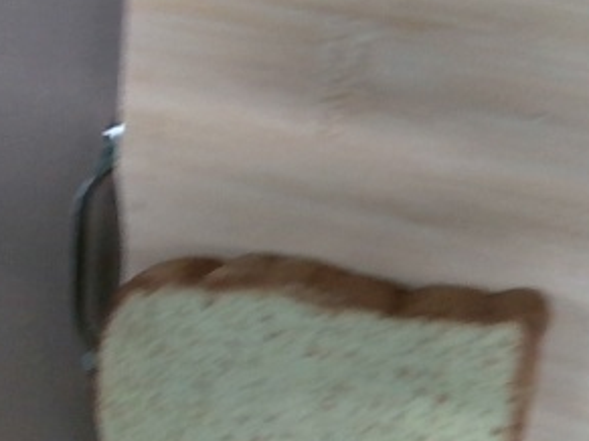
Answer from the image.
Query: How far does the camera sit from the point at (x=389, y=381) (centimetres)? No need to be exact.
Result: It's roughly 24 centimetres from the lens.
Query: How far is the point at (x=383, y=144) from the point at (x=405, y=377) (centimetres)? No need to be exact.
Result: About 7 centimetres.
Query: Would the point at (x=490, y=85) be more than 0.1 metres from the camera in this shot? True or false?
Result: true
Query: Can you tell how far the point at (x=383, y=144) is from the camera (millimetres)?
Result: That's 233 millimetres.
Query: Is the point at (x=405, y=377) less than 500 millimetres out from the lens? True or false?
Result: true
